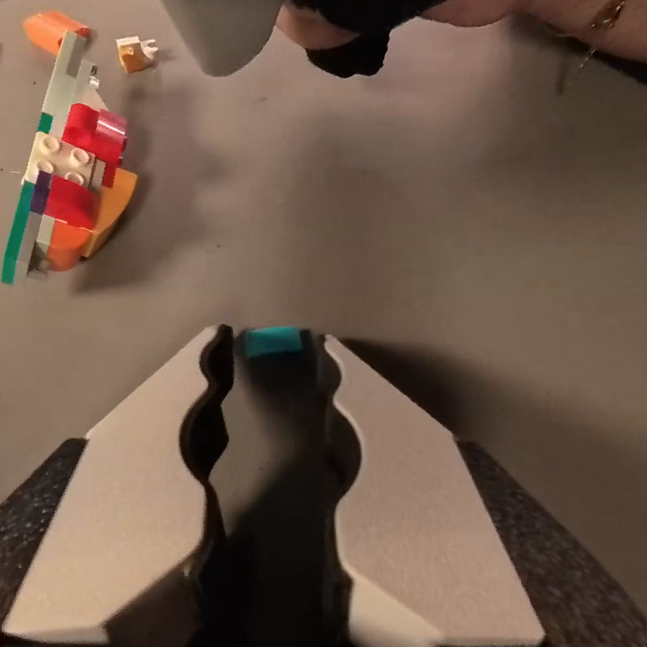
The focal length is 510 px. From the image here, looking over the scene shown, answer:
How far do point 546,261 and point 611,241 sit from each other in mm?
25

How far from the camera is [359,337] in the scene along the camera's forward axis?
0.16 metres

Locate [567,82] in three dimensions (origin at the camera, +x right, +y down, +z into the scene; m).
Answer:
(0.092, -0.089, 0.221)

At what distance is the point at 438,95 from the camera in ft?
0.69

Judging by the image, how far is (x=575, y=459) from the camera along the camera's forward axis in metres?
0.15

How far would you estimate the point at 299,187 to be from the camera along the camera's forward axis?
7.20 inches

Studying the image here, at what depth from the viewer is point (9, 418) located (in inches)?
5.28

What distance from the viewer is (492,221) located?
0.613ft

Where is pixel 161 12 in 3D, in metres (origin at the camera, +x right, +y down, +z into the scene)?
(-0.065, -0.119, 0.212)

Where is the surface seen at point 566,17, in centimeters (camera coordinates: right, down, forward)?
(7.9, -9.9, 19.4)

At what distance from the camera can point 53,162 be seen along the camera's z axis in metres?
0.14

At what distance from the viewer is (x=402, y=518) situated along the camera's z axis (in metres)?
0.08

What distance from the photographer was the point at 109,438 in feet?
0.29
